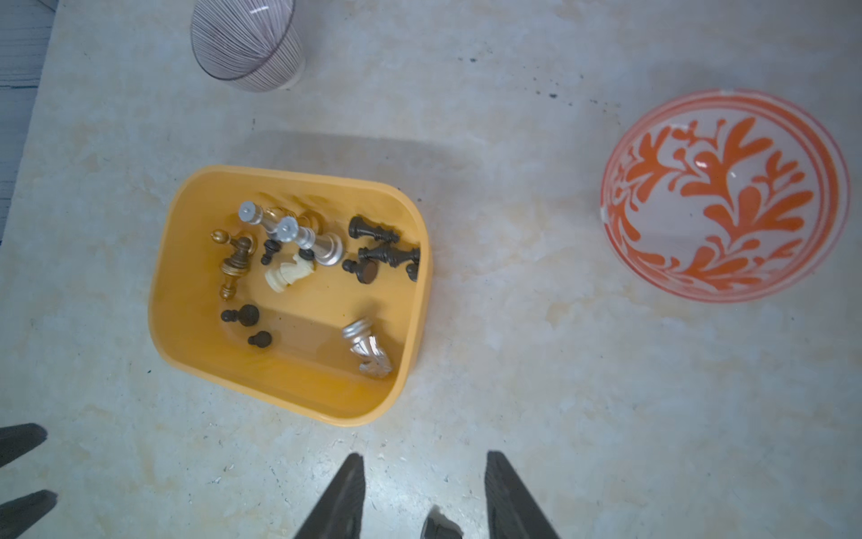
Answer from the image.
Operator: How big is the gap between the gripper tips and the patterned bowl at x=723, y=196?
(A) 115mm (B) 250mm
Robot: (B) 250mm
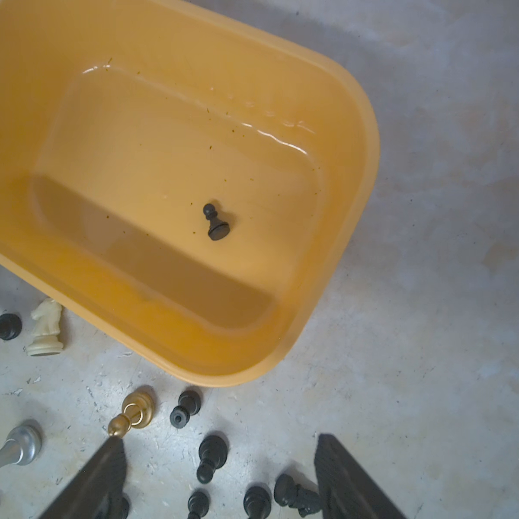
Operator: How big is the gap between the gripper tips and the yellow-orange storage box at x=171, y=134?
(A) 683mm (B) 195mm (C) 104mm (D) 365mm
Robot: (B) 195mm
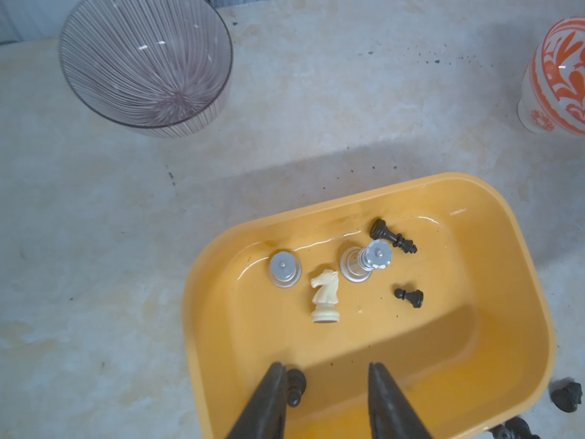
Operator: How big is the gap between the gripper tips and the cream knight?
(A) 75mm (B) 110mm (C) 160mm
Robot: (B) 110mm
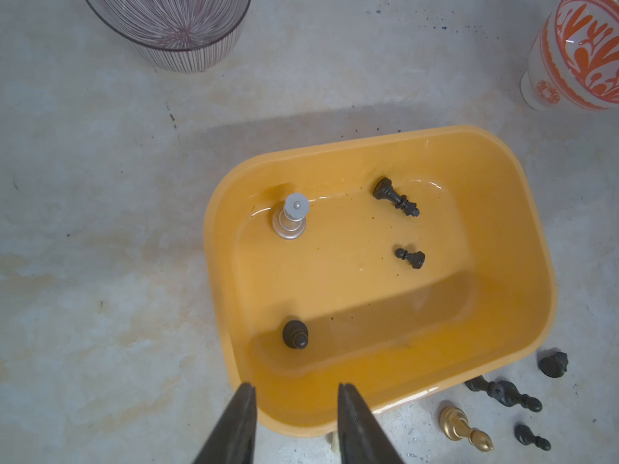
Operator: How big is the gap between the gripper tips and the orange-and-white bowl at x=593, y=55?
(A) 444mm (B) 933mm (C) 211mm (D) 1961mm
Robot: (A) 444mm
